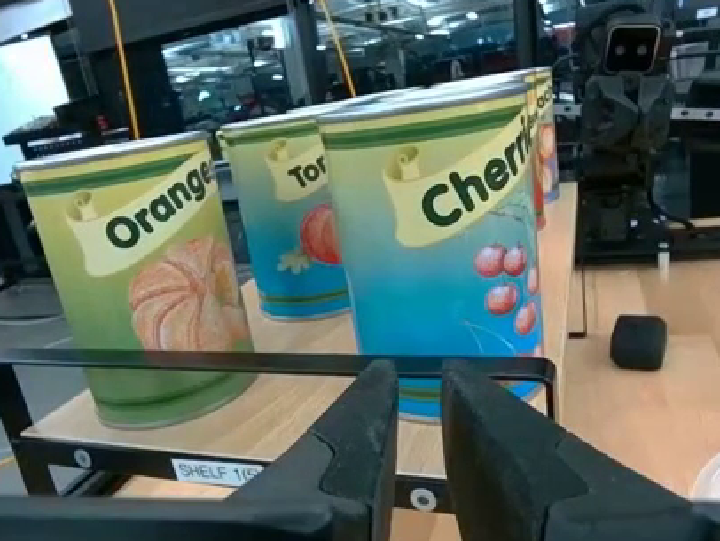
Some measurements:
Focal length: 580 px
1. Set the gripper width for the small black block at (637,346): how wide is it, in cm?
About 4.3 cm.
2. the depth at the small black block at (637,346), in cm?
Somewhere near 47.1 cm.
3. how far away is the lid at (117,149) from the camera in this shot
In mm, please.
It's 189 mm away.
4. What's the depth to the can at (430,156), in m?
Somewhere near 0.157 m.
